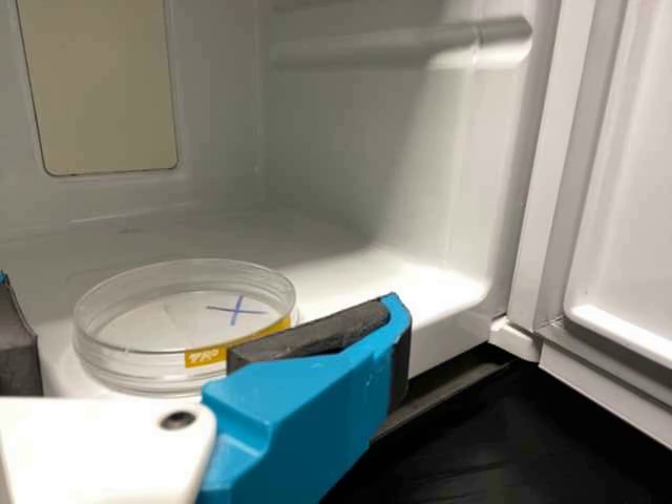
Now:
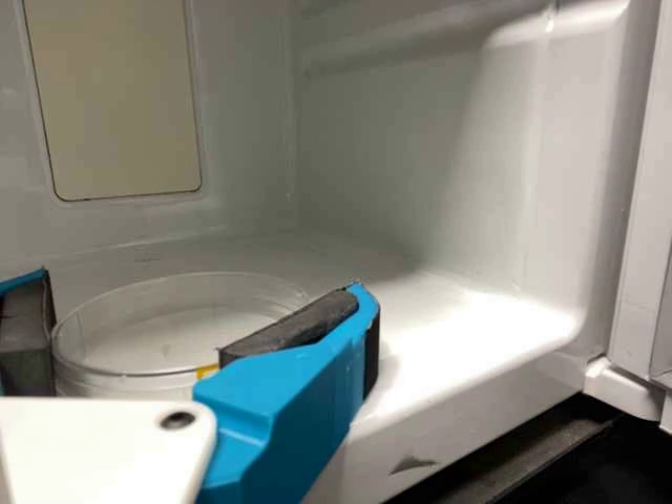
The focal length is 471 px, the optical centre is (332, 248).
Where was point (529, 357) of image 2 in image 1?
[447, 315]
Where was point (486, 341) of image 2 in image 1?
[417, 303]
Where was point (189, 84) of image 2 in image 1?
[167, 70]
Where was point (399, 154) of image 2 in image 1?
[356, 147]
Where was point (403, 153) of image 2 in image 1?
[359, 147]
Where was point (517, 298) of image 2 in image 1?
[443, 270]
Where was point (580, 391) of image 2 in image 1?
[486, 341]
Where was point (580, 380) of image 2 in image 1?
[486, 333]
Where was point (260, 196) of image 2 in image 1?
[231, 174]
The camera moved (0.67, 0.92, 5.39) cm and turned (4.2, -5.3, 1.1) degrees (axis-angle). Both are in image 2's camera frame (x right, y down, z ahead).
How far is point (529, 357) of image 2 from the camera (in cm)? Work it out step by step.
Match in image 1: (447, 315)
Lens distortion: small
Without the rotation = (447, 315) rotated by (-4.2, 5.3, -1.1) degrees = (498, 350)
Shift in x = 498 - 529 = -31 px
Pixels from centre = 498 - 332 = 166 px
Depth = (focal length * move right - pixels from centre * move ahead) / shift = (471 * 0.67 - 166 * 5.39) / (-31) = (315.57 - 894.74) / (-31) = -579.17 / (-31) = 18.7 cm
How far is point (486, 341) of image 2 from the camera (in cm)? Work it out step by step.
Match in image 1: (417, 303)
Lens distortion: small
Without the rotation = (417, 303) rotated by (-4.2, 5.3, -1.1) degrees = (466, 338)
Shift in x = 466 - 486 = -20 px
Pixels from centre = 466 - 332 = 134 px
Depth = (focal length * move right - pixels from centre * move ahead) / shift = (471 * 0.67 - 134 * 5.39) / (-20) = (315.57 - 722.26) / (-20) = -406.69 / (-20) = 20.3 cm
